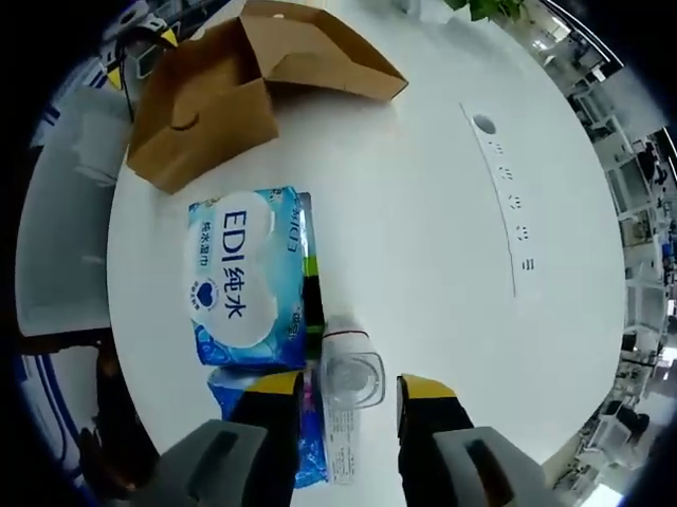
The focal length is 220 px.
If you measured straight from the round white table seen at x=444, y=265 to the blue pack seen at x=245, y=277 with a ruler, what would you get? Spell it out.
eighteen centimetres
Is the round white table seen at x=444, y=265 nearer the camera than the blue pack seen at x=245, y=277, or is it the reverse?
the blue pack
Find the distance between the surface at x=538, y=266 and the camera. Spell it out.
twenty-three centimetres
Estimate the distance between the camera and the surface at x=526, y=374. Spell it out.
twenty-two centimetres
